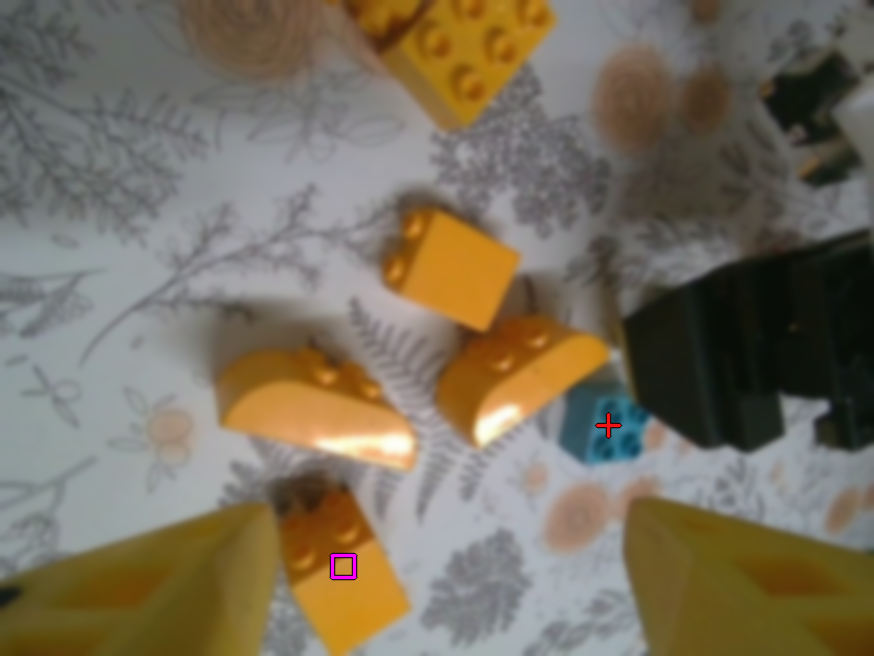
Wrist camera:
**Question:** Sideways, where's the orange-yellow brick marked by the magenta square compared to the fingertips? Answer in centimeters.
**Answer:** 3.5 cm left.

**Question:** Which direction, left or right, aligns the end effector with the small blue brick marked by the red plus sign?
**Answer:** Right.

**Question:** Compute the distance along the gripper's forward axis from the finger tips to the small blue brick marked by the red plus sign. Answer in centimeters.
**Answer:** 11.7 cm.

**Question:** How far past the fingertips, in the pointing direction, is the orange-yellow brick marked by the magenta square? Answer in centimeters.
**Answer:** 5.4 cm.

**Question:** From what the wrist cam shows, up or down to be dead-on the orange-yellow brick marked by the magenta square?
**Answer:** Down.

